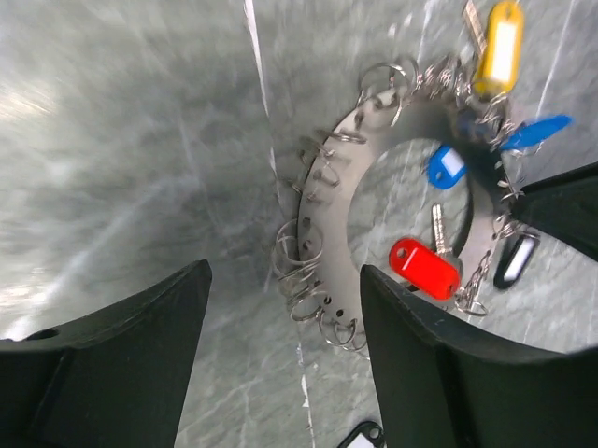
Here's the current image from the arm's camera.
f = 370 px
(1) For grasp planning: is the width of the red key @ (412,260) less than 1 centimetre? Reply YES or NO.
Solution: NO
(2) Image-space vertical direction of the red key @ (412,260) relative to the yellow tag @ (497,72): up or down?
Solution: down
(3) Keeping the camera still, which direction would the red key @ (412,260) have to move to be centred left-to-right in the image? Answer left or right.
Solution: left
